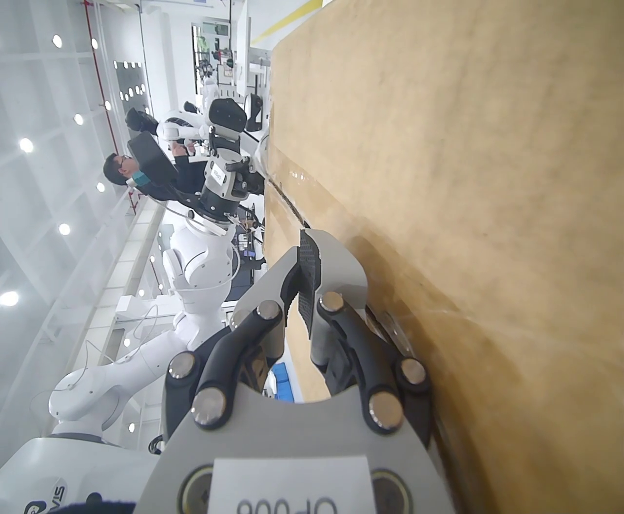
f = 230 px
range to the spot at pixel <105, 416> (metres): 0.47
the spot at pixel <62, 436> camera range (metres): 0.38
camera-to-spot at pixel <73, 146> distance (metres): 5.13
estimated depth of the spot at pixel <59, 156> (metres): 4.79
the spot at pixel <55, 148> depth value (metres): 4.66
